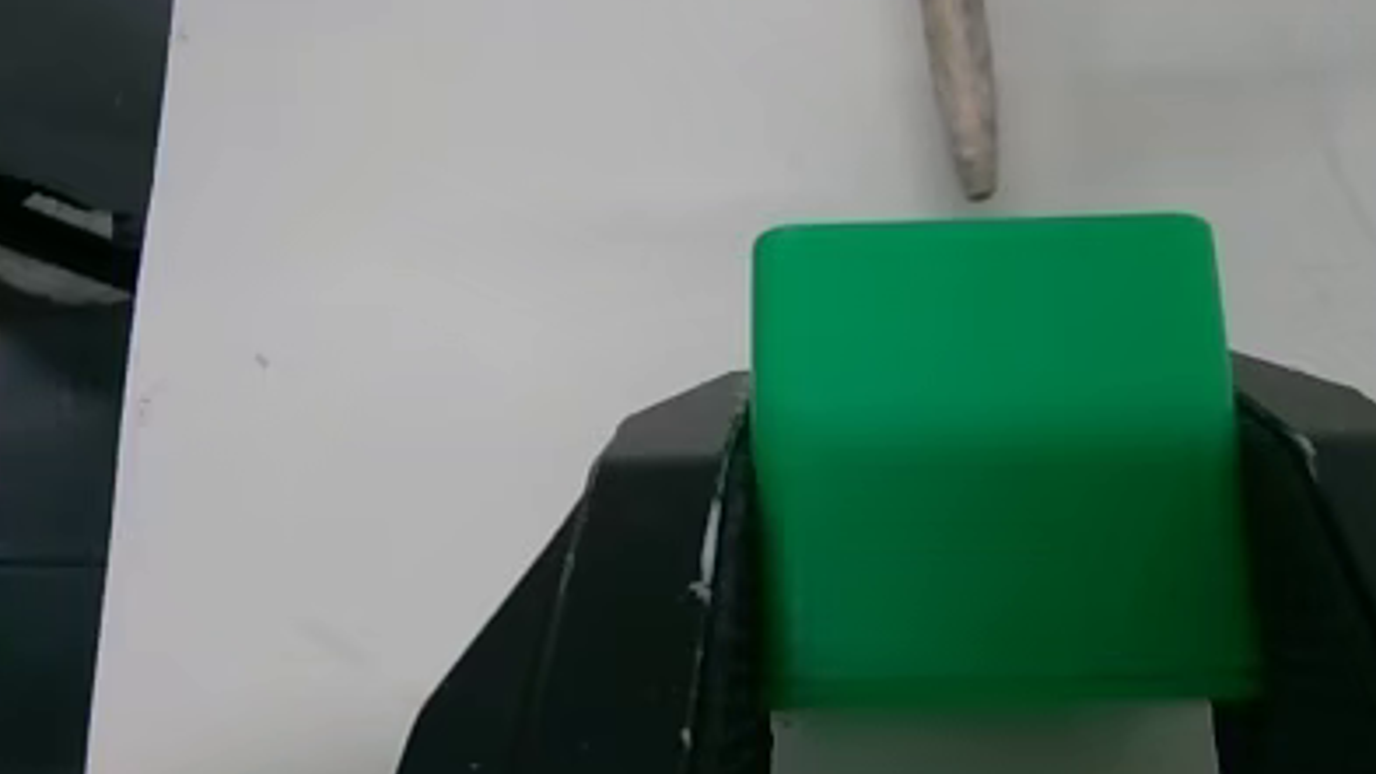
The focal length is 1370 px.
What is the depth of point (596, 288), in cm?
11.2
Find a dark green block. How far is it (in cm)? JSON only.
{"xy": [1006, 460], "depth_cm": 7.8}
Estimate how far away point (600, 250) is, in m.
0.113
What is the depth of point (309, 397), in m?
0.109
